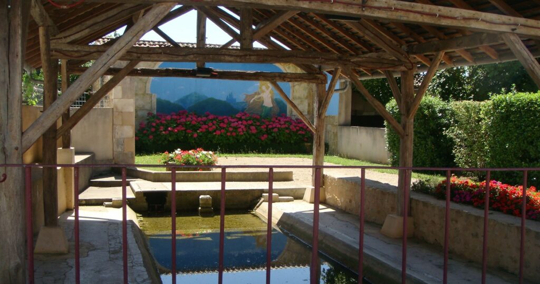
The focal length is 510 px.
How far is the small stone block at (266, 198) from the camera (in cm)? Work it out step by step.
Endpoints: (261, 197), (279, 197)
True size ≈ 35.4 cm
Size in pixels = 279 - 261 = 18 px
Depth = focal length * true size / size in pixels = 510 * 35.4 / 18 = 1003.0 cm
